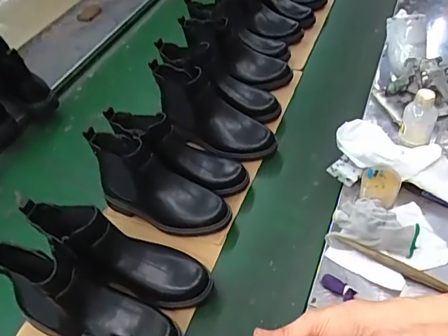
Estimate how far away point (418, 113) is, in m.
0.749
